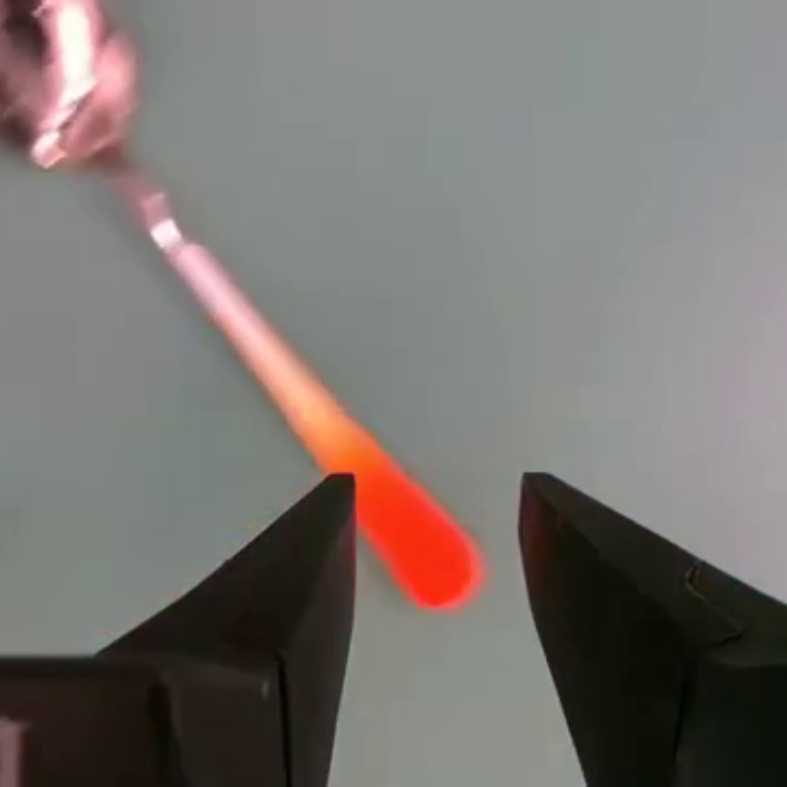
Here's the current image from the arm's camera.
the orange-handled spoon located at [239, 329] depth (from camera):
15.3 cm.
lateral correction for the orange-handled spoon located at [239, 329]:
Left: 4.2 cm.
